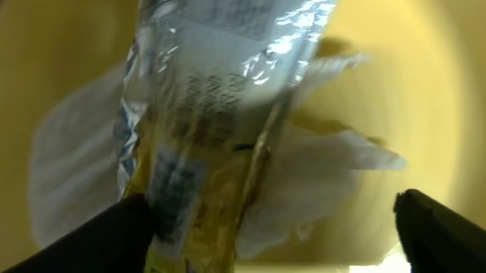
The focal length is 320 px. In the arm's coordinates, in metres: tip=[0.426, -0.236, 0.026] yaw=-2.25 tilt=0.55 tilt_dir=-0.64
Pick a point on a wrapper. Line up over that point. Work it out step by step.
Wrapper: pixel (207, 128)
Spot straight below the gripper: (269, 196)
Gap right in the image: about -0.015 m
Gap up in the image: about 0.023 m
Image right, in the arm's axes = (cos(yaw), sin(yaw)) = (cos(-2.25), sin(-2.25)) = (-0.628, -0.778)
Image up, in the arm's axes = (-sin(yaw), cos(yaw)) = (0.778, -0.628)
Move = gap right * image right + gap up * image up = -0.015 * (-0.628, -0.778) + 0.023 * (0.778, -0.628) = (0.027, -0.003) m
Goal = tip + move = (0.426, -0.236) + (0.027, -0.003) = (0.453, -0.239) m
Distance to move = sqrt(0.027^2 + (-0.003)^2) = 0.027 m
Already lined up (within 0.02 m)? 0.027 >= 0.02, so no
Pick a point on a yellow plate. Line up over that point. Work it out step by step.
Yellow plate: pixel (439, 98)
Spot straight below the gripper: (269, 196)
Gap right in the image: about 0.060 m
Gap up in the image: about 0.033 m
Image right, in the arm's axes = (cos(yaw), sin(yaw)) = (cos(-2.25), sin(-2.25)) = (-0.628, -0.778)
Image up, in the arm's axes = (-sin(yaw), cos(yaw)) = (0.778, -0.628)
Move = gap right * image right + gap up * image up = 0.060 * (-0.628, -0.778) + 0.033 * (0.778, -0.628) = (-0.012, -0.067) m
Goal = tip + move = (0.426, -0.236) + (-0.012, -0.067) = (0.414, -0.303) m
Distance to move = sqrt((-0.012)^2 + (-0.067)^2) = 0.068 m
Already lined up (within 0.02 m)? 0.068 >= 0.02, so no
